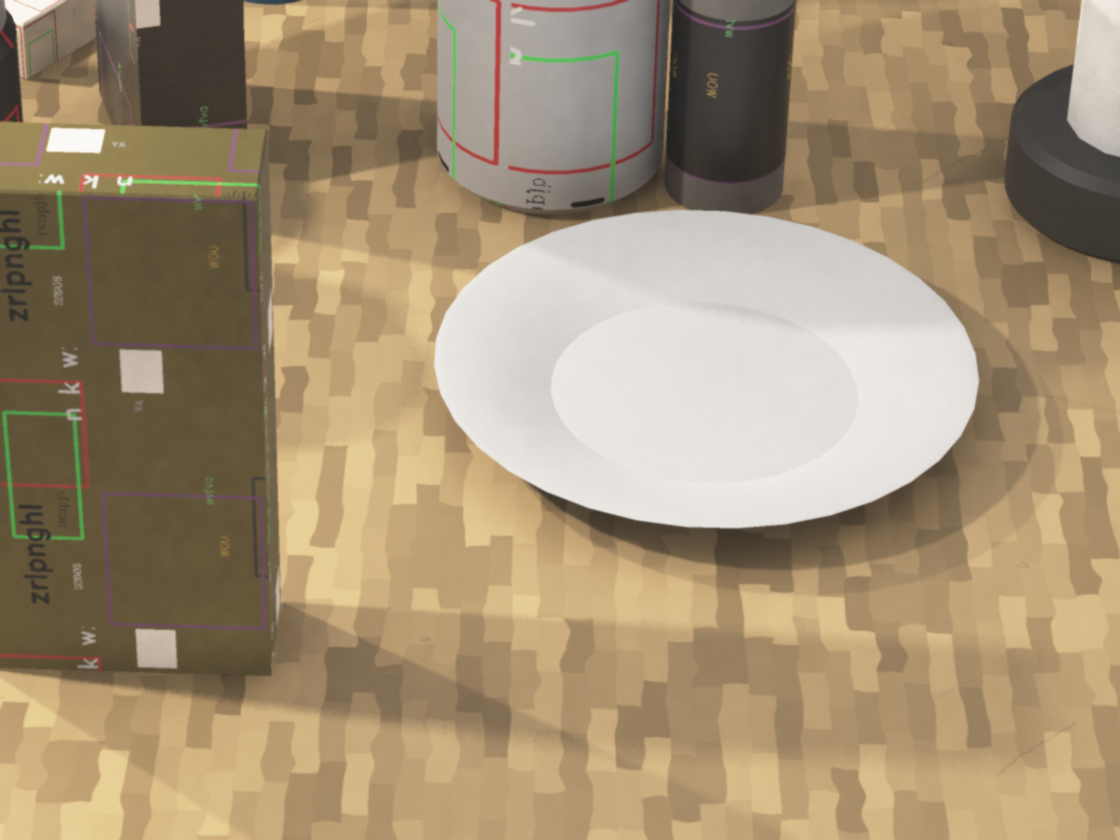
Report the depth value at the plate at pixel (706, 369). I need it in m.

1.31

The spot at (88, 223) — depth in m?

1.08

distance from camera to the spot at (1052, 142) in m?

1.38

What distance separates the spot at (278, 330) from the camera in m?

1.33

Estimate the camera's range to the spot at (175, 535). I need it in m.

1.15

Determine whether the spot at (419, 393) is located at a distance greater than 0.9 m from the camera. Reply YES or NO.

YES

